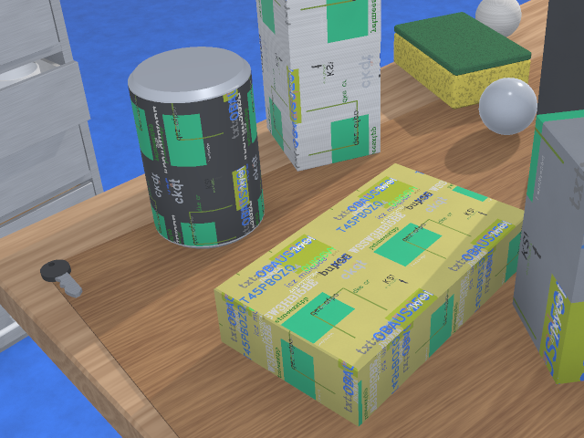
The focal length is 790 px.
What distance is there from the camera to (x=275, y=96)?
23.19 inches

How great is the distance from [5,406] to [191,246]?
1114 mm

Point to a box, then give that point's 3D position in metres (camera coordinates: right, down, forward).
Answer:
[370,287], at (0.040, 0.035, 0.404)

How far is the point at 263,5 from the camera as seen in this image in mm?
561

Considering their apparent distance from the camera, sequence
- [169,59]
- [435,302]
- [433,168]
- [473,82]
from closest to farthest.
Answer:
[435,302]
[169,59]
[433,168]
[473,82]

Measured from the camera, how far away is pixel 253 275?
0.42 meters

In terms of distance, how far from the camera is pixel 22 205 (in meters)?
1.48

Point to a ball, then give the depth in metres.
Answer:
(499,15), 0.735 metres

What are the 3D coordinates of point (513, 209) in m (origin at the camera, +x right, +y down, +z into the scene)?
(0.127, -0.006, 0.455)

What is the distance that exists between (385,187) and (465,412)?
153 mm

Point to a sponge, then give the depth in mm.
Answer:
[458,57], 643 mm

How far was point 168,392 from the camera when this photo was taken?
405mm

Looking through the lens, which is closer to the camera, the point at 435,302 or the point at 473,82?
the point at 435,302

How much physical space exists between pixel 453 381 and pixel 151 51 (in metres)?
2.61

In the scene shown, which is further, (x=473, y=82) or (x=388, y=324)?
(x=473, y=82)

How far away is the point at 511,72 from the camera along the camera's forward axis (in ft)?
2.11

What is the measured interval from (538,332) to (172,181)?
0.23 m

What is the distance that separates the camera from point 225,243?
1.648ft

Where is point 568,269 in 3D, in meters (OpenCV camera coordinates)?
(0.127, 0.023, 0.361)

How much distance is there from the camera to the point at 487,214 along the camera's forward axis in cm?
45.2
